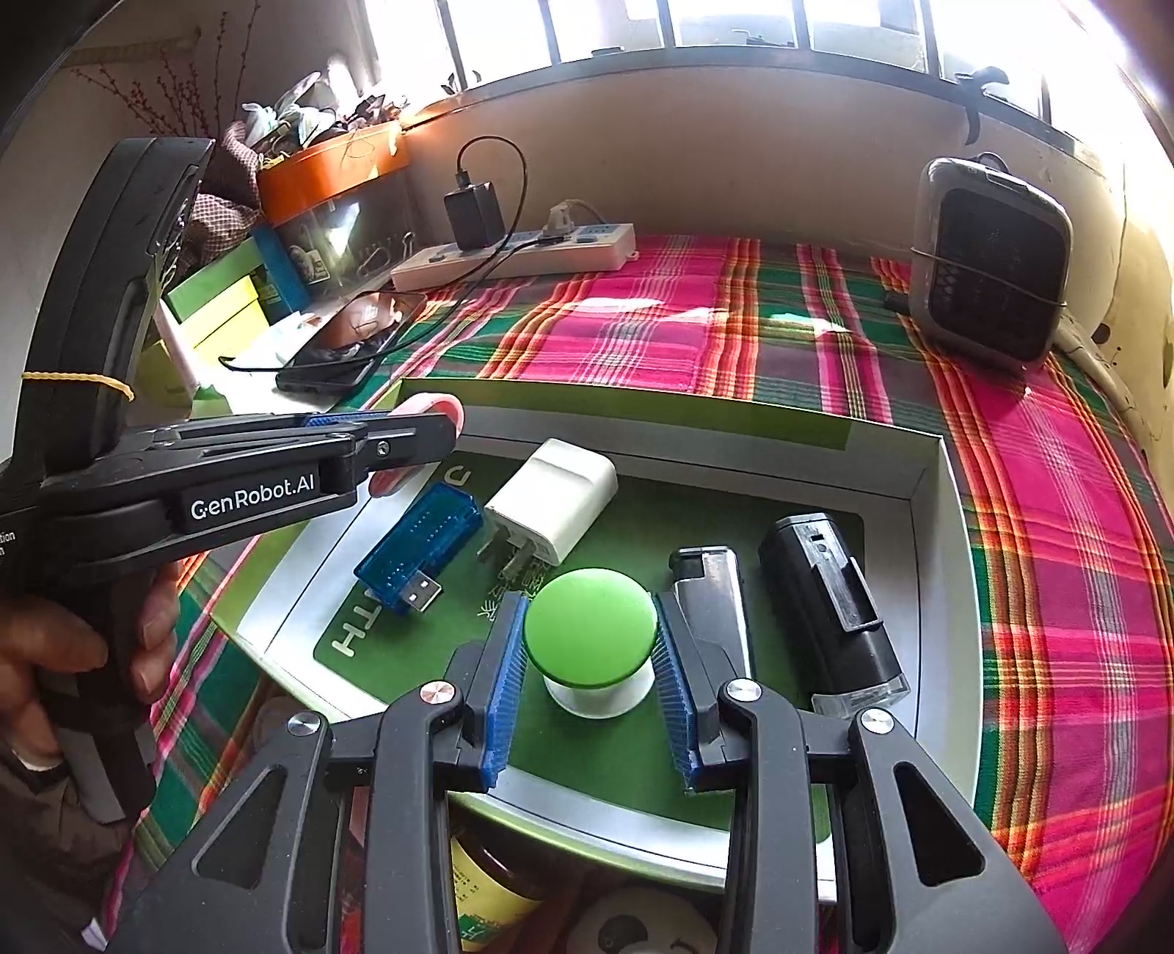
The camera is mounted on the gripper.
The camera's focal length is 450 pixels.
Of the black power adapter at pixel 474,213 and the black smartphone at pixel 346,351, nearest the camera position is the black smartphone.
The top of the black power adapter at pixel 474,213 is 9.1 centimetres above the table.
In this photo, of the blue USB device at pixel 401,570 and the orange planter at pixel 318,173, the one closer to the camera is the blue USB device.
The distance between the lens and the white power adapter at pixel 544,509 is 15.5 centimetres.
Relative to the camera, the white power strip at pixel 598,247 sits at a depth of 34.4 centimetres.
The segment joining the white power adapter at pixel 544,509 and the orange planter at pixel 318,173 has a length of 53.7 centimetres.
